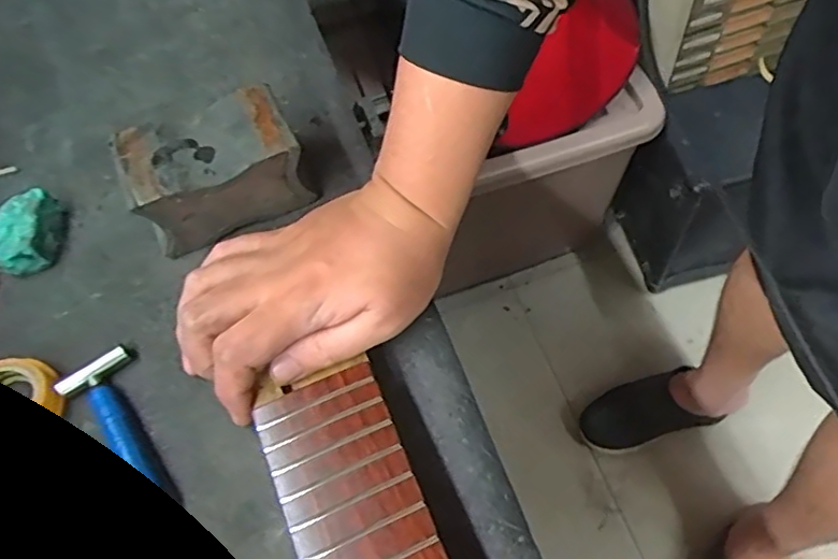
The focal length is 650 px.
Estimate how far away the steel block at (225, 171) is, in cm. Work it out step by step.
Edge pixels: (128, 204), (295, 136)
Physical size ≈ 11.6 cm
Size in the image = √((295 - 128)² + (204 - 136)²) = 180 px
Distance from the camera = focal length · physical size / size in the image = 650 · 11.6 / 180 = 41.9 cm
